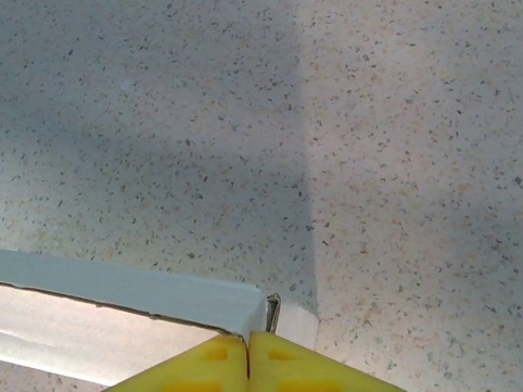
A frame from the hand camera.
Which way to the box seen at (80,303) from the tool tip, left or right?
Hmm, left.
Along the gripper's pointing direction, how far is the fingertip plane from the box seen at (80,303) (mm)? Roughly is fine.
Roughly 16 millimetres ahead of the tips.
